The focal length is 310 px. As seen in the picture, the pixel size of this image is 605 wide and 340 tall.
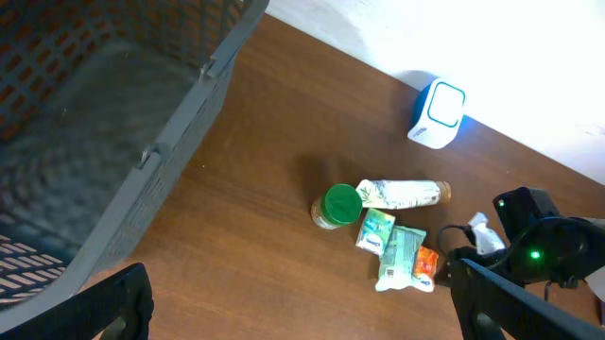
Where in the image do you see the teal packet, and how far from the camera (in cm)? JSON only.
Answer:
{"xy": [402, 257], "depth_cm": 54.5}

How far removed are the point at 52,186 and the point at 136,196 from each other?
33.6cm

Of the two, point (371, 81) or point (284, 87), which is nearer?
point (284, 87)

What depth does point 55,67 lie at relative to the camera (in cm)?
48.2

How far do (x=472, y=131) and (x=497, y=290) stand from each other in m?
0.773

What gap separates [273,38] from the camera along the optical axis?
26.44 inches

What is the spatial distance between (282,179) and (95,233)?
1.216ft

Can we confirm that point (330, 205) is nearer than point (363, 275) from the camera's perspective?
Yes

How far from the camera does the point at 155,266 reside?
47.9 centimetres

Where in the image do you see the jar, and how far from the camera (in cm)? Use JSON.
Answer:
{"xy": [341, 205], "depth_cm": 50.5}

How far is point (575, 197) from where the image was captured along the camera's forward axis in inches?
30.47

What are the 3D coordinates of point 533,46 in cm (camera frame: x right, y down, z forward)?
(42.7, -23.2, 56.5)

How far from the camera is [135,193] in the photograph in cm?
24.2

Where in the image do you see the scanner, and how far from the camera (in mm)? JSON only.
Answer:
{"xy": [437, 112], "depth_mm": 640}

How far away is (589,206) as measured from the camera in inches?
30.61

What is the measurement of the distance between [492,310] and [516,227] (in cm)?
46.2

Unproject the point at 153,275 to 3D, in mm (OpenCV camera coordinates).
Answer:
(-234, 163, 474)

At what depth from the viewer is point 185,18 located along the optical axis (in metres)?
0.469

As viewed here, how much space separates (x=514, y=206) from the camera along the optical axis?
456mm
